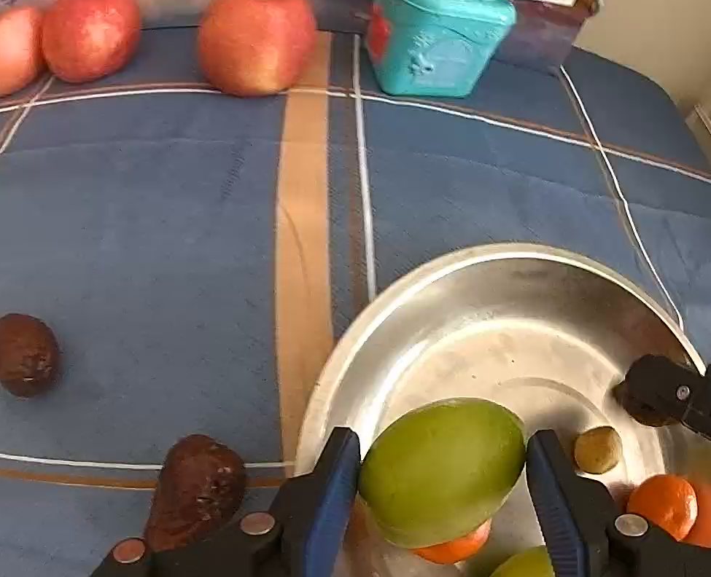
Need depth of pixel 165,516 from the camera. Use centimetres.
I'd say 13.8 centimetres.
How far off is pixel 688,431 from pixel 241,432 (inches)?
Straight line: 9.2 inches.
